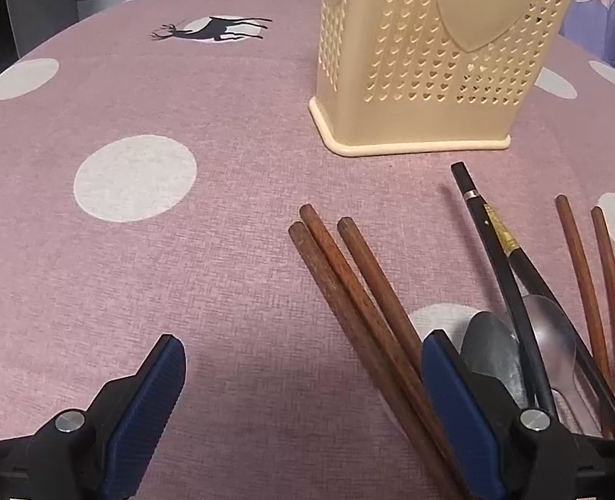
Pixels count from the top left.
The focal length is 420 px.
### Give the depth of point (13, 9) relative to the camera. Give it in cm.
52.1

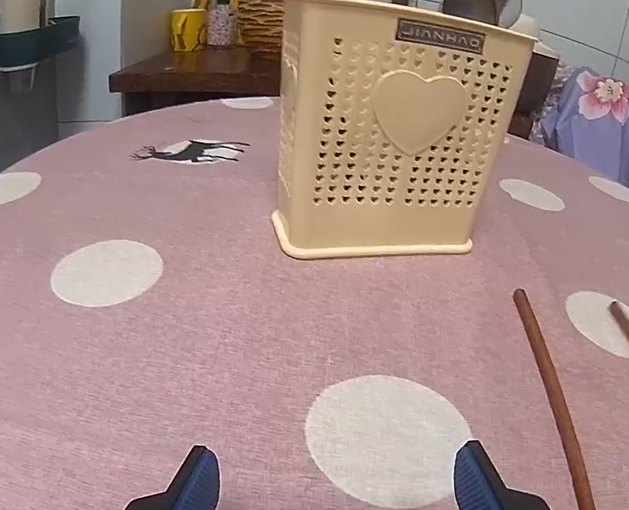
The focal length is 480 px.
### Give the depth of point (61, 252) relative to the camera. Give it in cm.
28.0

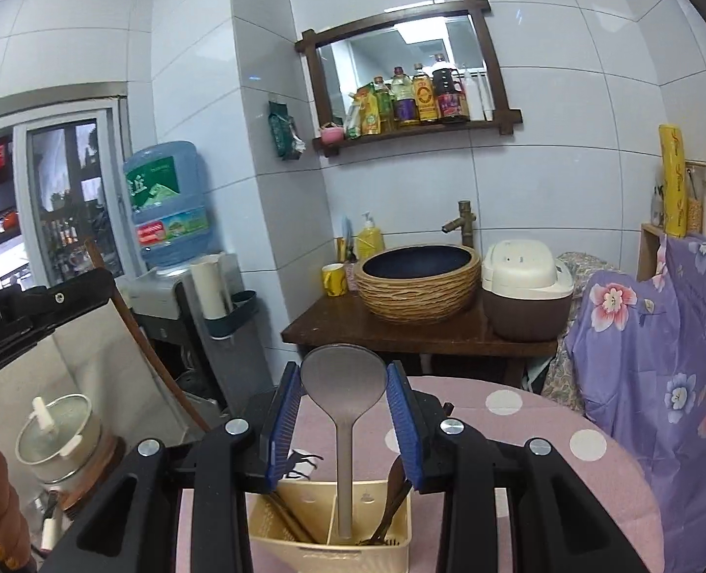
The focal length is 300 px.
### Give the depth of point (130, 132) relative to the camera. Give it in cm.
80.8

